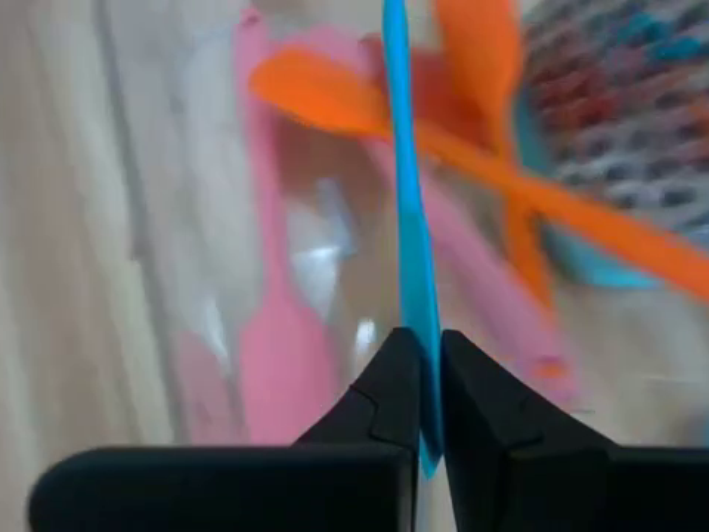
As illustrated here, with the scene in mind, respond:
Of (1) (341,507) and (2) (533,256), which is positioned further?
(2) (533,256)

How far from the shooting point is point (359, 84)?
0.201 meters

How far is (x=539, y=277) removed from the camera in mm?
246

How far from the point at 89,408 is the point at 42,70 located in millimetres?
157

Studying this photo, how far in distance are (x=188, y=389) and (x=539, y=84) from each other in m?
0.209

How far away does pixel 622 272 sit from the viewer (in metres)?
0.236

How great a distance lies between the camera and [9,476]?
19.0 centimetres

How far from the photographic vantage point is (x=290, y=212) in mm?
234

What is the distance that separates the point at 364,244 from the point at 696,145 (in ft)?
0.463

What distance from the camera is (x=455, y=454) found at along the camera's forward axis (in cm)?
7.5

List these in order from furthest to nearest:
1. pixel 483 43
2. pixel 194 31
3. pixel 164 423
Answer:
1. pixel 194 31
2. pixel 483 43
3. pixel 164 423

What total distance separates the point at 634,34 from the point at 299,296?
172mm

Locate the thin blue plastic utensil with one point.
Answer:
(403,222)

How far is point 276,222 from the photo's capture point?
0.232 metres

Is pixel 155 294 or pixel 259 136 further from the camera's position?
pixel 259 136

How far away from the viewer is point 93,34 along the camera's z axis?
240mm

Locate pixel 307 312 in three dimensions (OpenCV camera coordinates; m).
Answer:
(-0.021, 0.021, 0.224)

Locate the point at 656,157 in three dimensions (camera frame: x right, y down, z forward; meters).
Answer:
(0.112, -0.040, 0.170)
